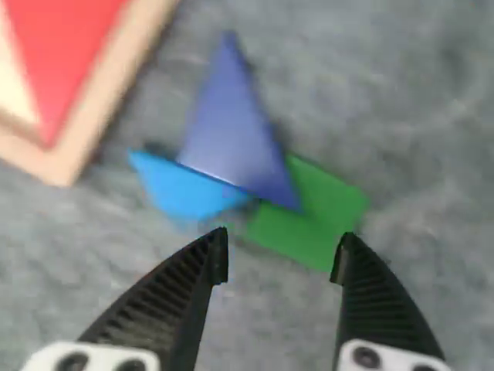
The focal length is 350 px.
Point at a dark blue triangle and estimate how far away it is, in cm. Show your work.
Pixel: (230, 146)
Opposite edges: (179, 154), (267, 119)
Size in the image = sqrt((267 - 179)**2 + (154 - 119)**2) = 95 px
Real size ~ 3.3 cm
Distance from the camera = focal length * real size / size in the image = 350 * 3.3 / 95 = 12.2 cm
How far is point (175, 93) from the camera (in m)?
0.12
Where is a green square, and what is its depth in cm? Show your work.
Pixel: (306, 236)
Opposite edges: (285, 255), (328, 174)
Size in the image = sqrt((328 - 285)**2 + (255 - 174)**2) = 92 px
Real size ~ 3.5 cm
Distance from the camera = focal length * real size / size in the image = 350 * 3.5 / 92 = 13.3 cm
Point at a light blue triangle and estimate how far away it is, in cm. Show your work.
Pixel: (184, 193)
Opposite edges: (173, 216), (192, 170)
Size in the image = sqrt((192 - 173)**2 + (216 - 170)**2) = 50 px
Real size ~ 1.9 cm
Distance from the camera = focal length * real size / size in the image = 350 * 1.9 / 50 = 13.3 cm
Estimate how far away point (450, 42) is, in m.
0.12
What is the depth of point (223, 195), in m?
0.13
